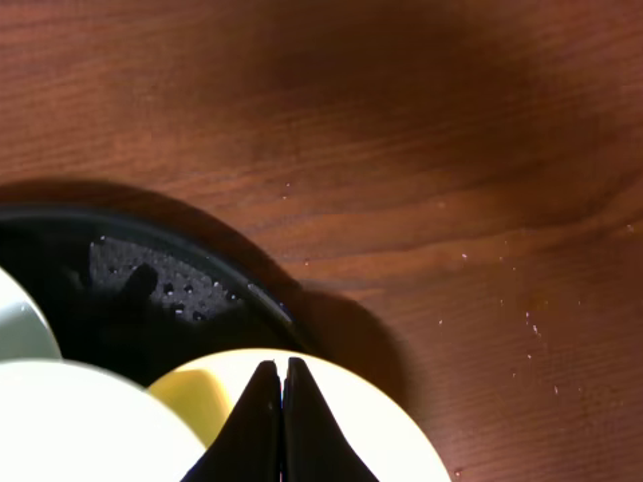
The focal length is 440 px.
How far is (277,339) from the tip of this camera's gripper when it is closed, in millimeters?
150

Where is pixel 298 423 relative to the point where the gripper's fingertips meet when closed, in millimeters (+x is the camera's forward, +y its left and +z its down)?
(-29, -7, -7)

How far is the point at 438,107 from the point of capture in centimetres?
26.2

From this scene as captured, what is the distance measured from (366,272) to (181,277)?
4.15 inches

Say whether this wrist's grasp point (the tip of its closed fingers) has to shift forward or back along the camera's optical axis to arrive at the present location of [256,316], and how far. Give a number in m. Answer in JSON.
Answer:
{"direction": "forward", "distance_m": 0.147}

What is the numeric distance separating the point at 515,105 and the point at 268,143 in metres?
0.147

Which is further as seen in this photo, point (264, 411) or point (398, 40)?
point (398, 40)

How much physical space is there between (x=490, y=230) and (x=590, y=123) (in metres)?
0.088

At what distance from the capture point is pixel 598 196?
272 millimetres

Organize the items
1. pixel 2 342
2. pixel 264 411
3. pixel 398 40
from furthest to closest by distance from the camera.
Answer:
pixel 398 40 > pixel 2 342 > pixel 264 411

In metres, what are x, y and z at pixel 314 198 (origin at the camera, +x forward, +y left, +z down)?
(0.252, 0.005, -0.024)

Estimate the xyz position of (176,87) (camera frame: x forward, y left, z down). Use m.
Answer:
(0.243, 0.084, -0.089)

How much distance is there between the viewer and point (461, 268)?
0.261 metres

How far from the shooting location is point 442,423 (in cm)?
25.8

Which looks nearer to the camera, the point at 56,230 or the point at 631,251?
the point at 56,230

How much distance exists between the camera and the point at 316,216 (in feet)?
0.826

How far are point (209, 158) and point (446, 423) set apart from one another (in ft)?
0.672

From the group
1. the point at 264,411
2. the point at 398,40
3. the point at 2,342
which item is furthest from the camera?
the point at 398,40

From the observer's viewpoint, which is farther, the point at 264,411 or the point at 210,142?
the point at 210,142

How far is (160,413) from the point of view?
0.636 ft

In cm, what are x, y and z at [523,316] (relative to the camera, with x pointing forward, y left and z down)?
(26.5, -11.6, 4.4)

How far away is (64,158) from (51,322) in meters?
0.093

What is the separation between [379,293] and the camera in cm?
25.5

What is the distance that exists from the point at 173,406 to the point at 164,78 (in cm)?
18.4

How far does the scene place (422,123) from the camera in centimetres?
26.0

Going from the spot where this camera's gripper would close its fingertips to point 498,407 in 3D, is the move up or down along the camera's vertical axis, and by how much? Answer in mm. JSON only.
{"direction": "down", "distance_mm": 62}

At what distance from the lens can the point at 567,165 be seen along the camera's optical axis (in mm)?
270
